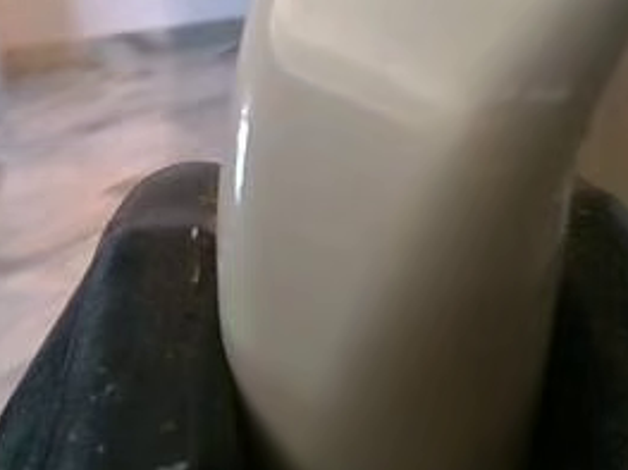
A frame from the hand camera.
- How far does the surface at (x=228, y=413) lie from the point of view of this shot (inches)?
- 2.4 inches
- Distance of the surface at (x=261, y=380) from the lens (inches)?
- 2.4 inches
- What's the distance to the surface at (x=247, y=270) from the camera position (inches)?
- 2.4 inches
